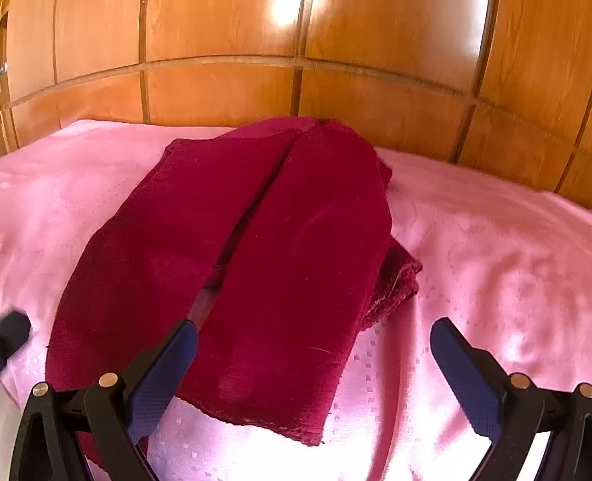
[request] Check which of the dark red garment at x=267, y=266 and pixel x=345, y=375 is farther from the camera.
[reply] That would be the dark red garment at x=267, y=266.
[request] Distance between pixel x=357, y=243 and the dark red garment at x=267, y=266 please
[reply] Around 8.6 centimetres, point to point.
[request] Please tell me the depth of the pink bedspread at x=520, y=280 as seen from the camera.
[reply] 27.1 centimetres, roughly.
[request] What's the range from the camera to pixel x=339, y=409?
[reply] That's 17.4 centimetres.
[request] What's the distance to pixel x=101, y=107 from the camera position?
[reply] 63.9 centimetres.
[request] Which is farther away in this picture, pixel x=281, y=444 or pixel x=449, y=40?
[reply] Looks like pixel x=449, y=40.
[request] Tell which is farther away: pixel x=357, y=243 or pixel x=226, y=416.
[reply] I'd go with pixel x=357, y=243.
